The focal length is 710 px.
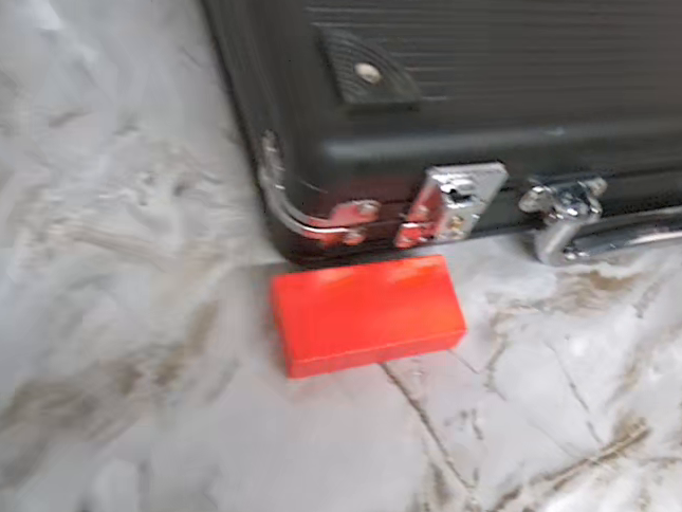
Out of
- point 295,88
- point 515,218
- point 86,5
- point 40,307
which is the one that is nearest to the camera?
point 295,88

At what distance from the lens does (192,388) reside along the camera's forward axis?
23.4cm

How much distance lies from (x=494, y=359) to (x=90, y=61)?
0.546ft

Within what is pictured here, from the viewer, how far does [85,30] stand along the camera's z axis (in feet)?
0.940

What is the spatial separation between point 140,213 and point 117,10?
0.076 meters

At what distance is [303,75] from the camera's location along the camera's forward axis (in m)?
0.218

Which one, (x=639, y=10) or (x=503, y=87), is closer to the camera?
(x=503, y=87)

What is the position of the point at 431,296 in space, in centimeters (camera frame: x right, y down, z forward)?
(3.2, 1.4, 24.7)

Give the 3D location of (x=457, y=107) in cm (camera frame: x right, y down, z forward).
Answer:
(3.6, -4.1, 22.3)

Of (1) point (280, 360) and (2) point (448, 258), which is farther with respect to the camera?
(2) point (448, 258)

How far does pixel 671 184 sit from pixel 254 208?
0.158 m

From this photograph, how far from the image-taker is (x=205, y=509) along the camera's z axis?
0.217 meters

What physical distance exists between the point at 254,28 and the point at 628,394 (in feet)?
0.577

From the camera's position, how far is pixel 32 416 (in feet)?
0.731

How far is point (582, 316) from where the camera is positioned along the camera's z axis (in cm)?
27.4

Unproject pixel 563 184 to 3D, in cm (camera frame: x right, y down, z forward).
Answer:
(7.7, -2.3, 24.4)

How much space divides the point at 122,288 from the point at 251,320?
38mm

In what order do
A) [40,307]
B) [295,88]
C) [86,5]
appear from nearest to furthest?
[295,88], [40,307], [86,5]

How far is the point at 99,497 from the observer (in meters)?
0.214

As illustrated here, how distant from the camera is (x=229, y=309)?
248 millimetres

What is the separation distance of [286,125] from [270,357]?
0.229 feet

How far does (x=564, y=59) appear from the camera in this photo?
0.799ft

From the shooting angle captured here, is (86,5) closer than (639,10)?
No
